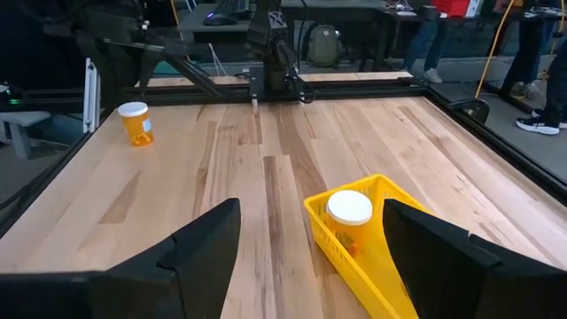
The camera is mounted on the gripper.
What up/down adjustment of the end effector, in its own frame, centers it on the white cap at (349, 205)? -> Down by 8.9 cm
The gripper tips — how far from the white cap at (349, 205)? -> About 19.3 cm
